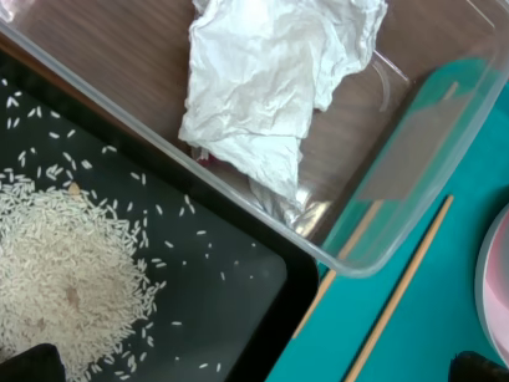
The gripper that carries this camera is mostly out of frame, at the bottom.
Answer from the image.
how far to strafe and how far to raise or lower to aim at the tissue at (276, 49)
right by 1.1 centimetres, up by 6.0 centimetres
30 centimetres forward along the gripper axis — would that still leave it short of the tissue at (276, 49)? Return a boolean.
false
